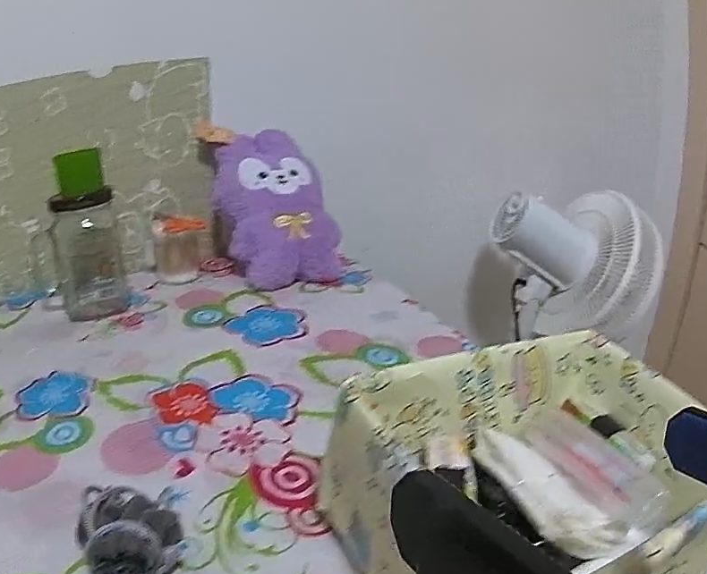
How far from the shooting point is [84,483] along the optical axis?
0.32 meters

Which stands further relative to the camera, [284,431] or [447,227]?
[447,227]

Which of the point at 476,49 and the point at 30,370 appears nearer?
the point at 30,370

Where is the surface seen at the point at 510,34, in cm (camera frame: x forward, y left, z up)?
(86.5, -28.6, 44.8)

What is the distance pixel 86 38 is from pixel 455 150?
1.887 ft

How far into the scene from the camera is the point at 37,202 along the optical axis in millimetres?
623

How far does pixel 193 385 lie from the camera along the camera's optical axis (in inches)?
17.47

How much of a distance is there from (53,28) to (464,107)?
61.5 cm

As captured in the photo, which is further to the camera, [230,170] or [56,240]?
[230,170]

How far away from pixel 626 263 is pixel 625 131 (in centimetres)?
46.8

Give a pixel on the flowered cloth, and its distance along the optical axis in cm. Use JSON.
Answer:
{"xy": [72, 443], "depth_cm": 35.9}

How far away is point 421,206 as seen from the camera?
89.6 cm

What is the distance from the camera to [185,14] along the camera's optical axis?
2.092 feet

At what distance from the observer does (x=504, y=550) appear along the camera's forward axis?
75 millimetres

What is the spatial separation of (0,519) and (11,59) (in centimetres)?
55.7

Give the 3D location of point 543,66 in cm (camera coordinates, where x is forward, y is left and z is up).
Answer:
(91.7, -35.8, 41.6)

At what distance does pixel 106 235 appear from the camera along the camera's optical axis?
0.55 m

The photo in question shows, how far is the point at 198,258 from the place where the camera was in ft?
2.22
